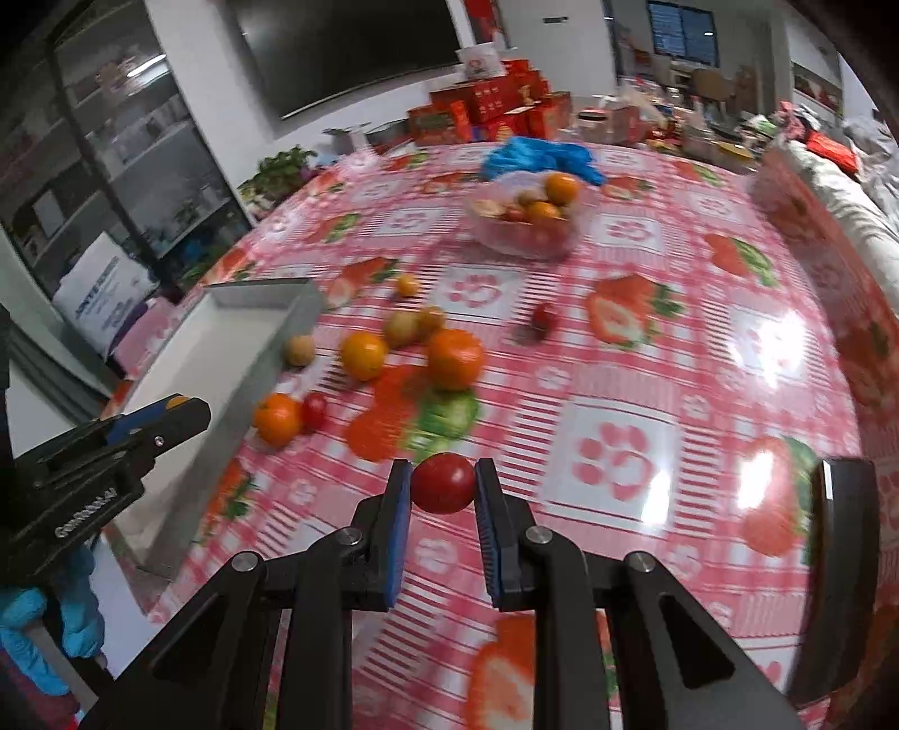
Set the gripper width for the orange located at 457,356: how wide is it?
(A) 0.6 centimetres
(B) 3.4 centimetres
(C) 1.0 centimetres
(D) 1.9 centimetres
=> (B)
Pick the farther one: the red tomato located at 444,482 or the tray located at 223,358.
(A) the red tomato
(B) the tray
=> (B)
what's the real distance the red tomato located at 444,482 to the fruit located at 363,351
(A) 6.9 centimetres
(B) 29.4 centimetres
(C) 14.2 centimetres
=> (C)
